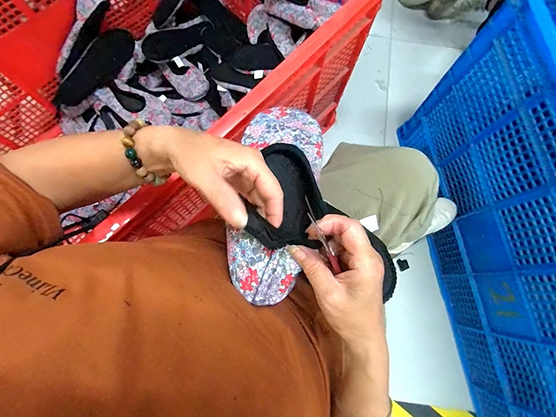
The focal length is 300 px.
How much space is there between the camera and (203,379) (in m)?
0.207

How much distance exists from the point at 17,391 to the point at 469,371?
103.7 cm

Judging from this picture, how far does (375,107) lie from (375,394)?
1009 millimetres

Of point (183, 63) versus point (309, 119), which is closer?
point (309, 119)

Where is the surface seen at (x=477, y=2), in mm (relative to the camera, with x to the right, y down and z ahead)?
(744, -768, 1118)

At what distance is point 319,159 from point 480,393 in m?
0.885

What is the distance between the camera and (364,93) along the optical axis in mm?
1106

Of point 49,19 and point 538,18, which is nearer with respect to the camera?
point 538,18

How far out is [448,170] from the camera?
82.5cm

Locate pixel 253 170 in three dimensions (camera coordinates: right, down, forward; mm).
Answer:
(-21, -32, 253)

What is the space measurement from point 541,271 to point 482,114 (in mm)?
357

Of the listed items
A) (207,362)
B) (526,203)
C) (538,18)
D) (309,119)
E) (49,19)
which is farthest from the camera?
(49,19)

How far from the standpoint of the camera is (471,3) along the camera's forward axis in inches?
44.44

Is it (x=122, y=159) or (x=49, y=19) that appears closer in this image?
(x=122, y=159)

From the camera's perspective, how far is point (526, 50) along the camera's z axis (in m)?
0.566

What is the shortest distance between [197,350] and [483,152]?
2.477ft

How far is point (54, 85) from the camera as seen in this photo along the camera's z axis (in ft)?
2.781

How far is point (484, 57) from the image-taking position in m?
0.644

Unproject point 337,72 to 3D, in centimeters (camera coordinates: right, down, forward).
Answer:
(14.1, -32.1, 70.9)

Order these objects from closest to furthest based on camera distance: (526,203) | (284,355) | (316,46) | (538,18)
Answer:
(284,355) → (316,46) → (538,18) → (526,203)

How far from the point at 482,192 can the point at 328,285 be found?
0.662 metres

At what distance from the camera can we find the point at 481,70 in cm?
65.9

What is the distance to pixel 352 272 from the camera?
247 mm
